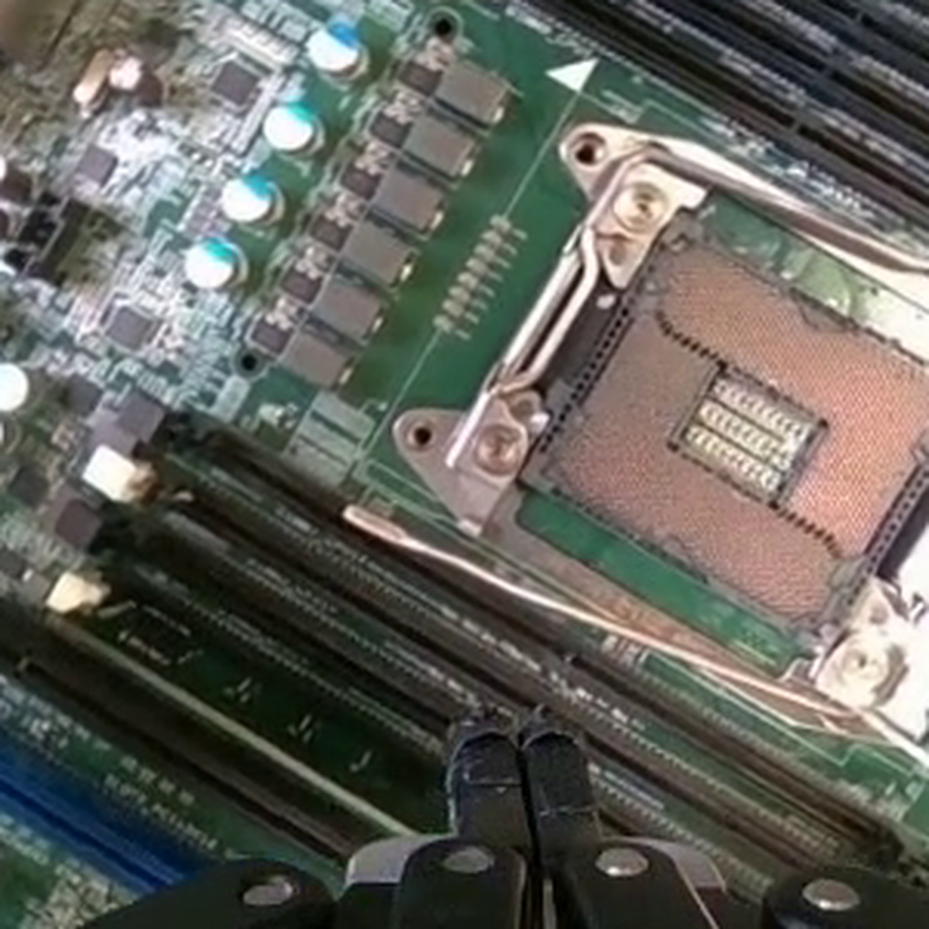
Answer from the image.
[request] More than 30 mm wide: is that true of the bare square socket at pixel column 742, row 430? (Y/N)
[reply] Y
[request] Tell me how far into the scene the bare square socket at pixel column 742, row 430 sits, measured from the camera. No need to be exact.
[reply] Looks like 204 mm.
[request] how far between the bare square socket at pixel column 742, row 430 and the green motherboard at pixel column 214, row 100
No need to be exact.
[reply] Close to 107 mm.
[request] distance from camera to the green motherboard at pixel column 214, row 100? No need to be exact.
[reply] That's 211 mm.
